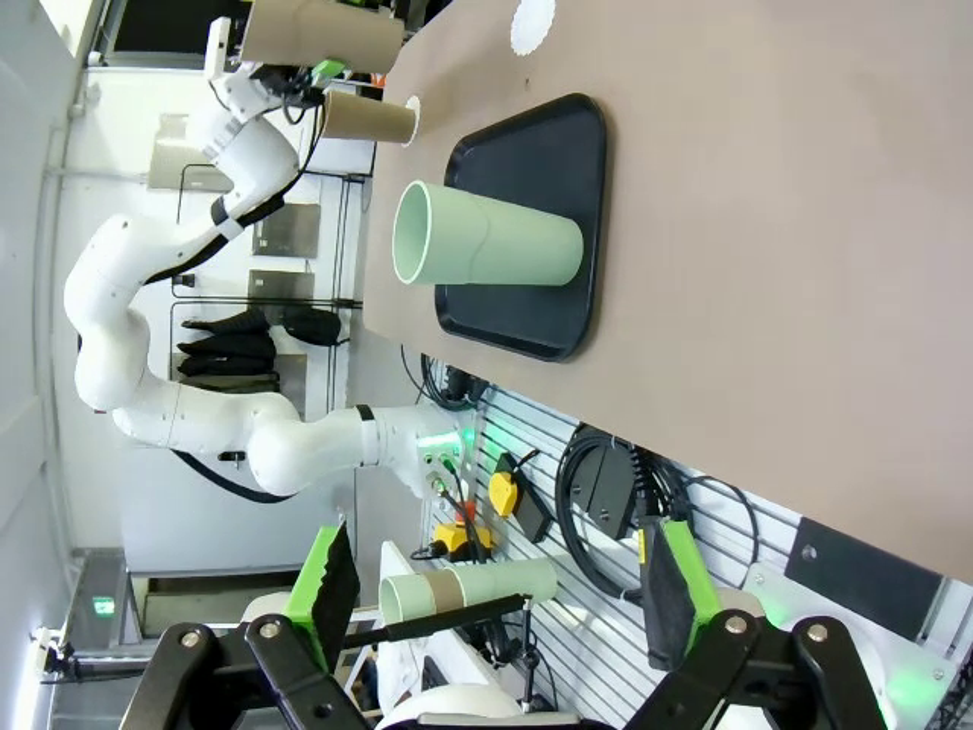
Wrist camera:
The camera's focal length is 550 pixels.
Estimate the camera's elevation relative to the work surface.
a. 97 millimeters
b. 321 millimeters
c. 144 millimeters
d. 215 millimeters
b.

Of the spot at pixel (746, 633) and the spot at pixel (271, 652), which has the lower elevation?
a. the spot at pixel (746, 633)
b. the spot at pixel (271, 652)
a.

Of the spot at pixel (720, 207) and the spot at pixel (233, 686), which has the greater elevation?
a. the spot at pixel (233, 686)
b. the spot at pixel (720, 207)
a.

